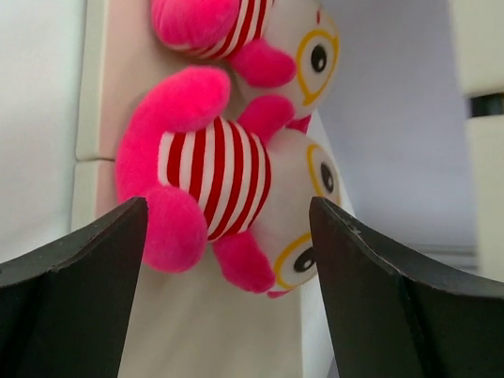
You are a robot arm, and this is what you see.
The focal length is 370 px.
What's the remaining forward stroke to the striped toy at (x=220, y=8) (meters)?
0.111 m.

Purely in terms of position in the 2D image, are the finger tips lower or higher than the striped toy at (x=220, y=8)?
Lower.

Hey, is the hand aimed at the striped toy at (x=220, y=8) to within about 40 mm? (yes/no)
Yes.

